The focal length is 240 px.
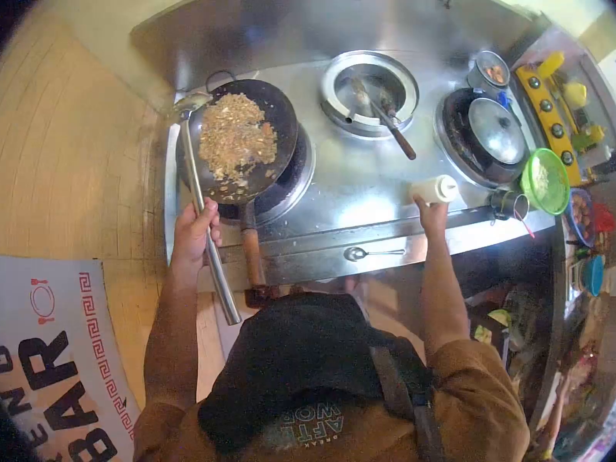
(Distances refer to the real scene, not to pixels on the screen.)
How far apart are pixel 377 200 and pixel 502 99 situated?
72.0 cm

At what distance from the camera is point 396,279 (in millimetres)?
1233

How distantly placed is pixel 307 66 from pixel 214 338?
4.518ft

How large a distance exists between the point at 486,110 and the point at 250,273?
0.791 metres

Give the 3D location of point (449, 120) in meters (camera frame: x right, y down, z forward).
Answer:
(0.436, -0.346, 0.582)

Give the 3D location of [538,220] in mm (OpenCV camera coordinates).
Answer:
(744, -31, 493)

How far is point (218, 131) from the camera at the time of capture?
1.976ft

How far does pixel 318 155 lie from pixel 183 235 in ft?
1.497

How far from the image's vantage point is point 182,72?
733 mm

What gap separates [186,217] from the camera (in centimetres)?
36.0

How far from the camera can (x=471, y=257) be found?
3.262ft

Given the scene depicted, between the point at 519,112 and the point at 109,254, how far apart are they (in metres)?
1.567

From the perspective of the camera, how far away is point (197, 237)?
358 mm

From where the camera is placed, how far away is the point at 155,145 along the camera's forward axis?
2.796ft

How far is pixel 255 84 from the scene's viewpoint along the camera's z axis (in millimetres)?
571

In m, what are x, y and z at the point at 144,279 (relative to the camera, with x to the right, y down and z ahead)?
(-0.611, 0.181, 0.719)

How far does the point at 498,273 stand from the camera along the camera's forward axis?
87.1 cm

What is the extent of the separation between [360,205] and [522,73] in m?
0.897
